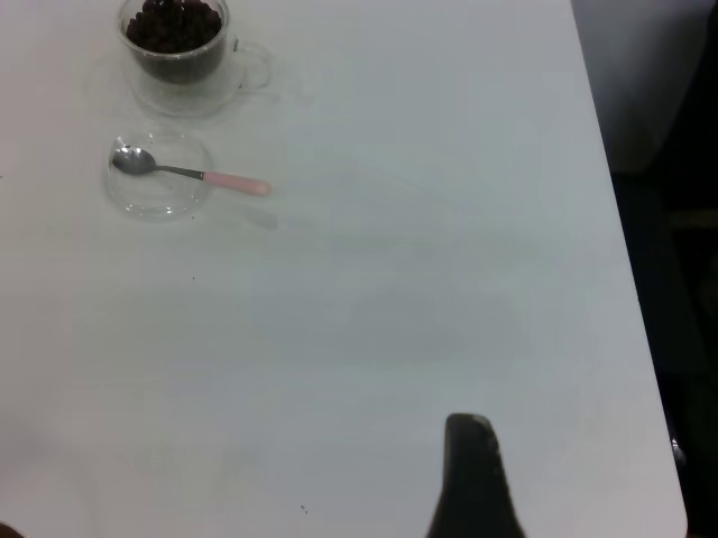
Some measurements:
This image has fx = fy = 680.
[INFO] the spot at (591, 229) depth from viewpoint: 55.6 cm
[INFO] depth of the spot at (73, 300): 50.3 cm
[INFO] camera range gap the spot at (650, 141) over the spot at (270, 136): 43.9 cm
[INFO] d_depth(the spot at (328, 131), the spot at (476, 380)): 10.3 cm
[INFO] the spot at (377, 52) depth from viewpoint: 64.0 cm
[INFO] Euclidean the spot at (377, 52)–the spot at (591, 229): 25.6 cm
